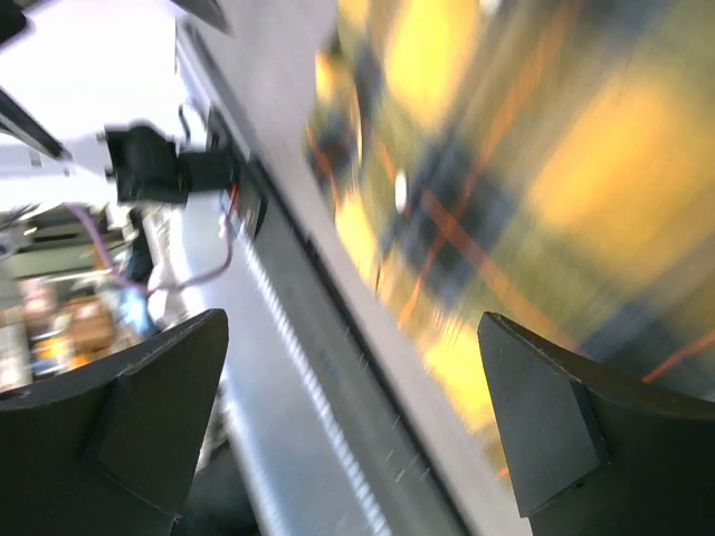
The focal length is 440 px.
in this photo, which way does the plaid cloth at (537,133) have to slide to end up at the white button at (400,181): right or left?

left

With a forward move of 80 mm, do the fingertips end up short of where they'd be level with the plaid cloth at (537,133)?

nope

